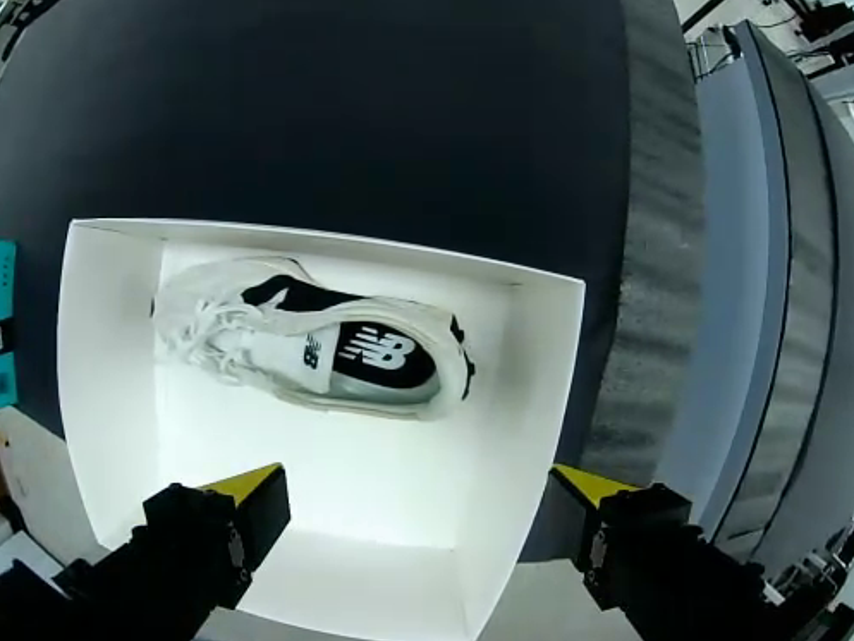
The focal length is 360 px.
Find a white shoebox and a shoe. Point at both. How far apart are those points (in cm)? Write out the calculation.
White shoebox: at (397, 549), depth ≈ 35.0 cm
Shoe: at (256, 323), depth ≈ 24.3 cm
Gap in the image plane ≈ 26.1 cm
Depth gap = 35.0 − 24.3 = 10.7 cm
Distance = √(gap in the image plane² + depth gap²) = √(26.1² + 10.7²) = 28.2 cm
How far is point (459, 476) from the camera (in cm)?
34.7
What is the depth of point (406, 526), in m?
0.352
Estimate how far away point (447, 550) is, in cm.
35.5
